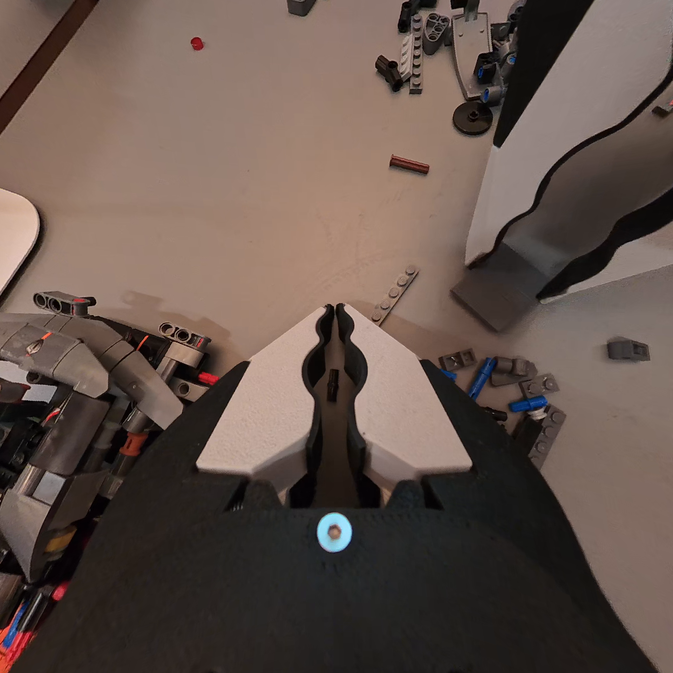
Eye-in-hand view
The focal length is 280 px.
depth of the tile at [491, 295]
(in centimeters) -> 14.9 centimeters
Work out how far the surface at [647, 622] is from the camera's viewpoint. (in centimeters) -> 11.7 centimeters
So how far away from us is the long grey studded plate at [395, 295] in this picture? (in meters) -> 0.151 meters
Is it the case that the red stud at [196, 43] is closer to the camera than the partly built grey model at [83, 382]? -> no
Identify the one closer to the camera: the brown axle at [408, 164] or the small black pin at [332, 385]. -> the small black pin
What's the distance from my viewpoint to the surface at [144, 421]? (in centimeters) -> 10.7 centimeters
